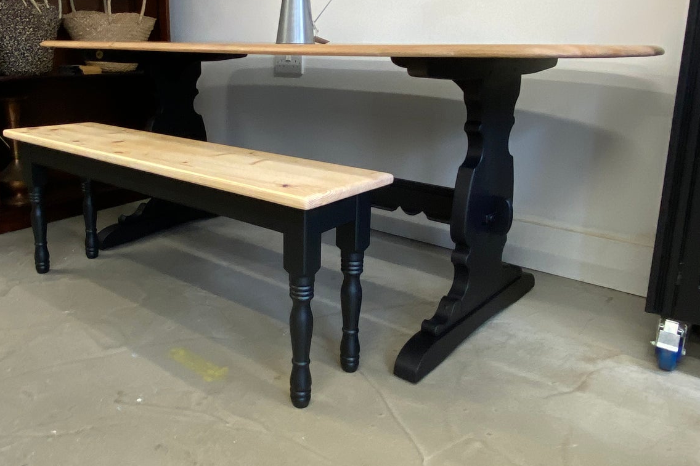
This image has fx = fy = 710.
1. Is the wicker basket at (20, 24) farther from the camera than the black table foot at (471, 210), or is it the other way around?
The wicker basket, it's more distant.
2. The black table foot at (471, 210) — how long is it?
close to 0.84 m
